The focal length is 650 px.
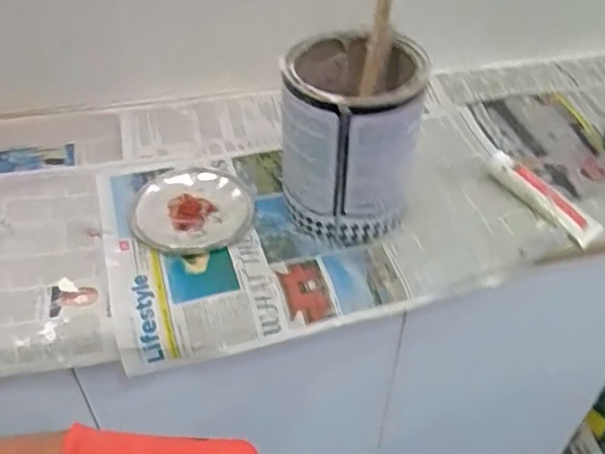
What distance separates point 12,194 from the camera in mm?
856

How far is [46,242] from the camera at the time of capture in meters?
0.797

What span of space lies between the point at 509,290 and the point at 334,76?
0.406 m

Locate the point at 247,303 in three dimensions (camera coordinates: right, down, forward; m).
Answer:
(-0.063, 0.088, 0.734)

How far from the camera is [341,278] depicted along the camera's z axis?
29.97 inches

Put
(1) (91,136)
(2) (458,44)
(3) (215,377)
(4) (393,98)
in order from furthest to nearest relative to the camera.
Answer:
(2) (458,44) > (1) (91,136) > (3) (215,377) > (4) (393,98)

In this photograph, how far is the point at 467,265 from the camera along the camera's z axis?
0.783 m

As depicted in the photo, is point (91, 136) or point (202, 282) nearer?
point (202, 282)

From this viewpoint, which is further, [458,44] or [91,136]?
[458,44]

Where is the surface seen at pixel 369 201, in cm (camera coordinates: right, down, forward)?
(8.0, -3.1, 76.4)

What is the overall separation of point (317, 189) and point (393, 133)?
12.6cm

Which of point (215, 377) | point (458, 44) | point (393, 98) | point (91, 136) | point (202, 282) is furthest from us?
point (458, 44)

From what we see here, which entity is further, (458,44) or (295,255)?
(458,44)

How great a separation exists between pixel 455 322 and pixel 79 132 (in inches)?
24.98

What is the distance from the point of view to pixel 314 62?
79.7 cm

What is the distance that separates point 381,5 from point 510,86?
418mm

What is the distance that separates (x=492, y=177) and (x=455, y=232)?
107mm

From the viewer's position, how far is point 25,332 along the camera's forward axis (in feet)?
2.301

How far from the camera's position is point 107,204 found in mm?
843

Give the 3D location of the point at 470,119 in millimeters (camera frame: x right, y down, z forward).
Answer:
(257, -165, 989)

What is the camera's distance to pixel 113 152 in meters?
0.926

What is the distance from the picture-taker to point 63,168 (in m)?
0.901

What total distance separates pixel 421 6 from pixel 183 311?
738 mm
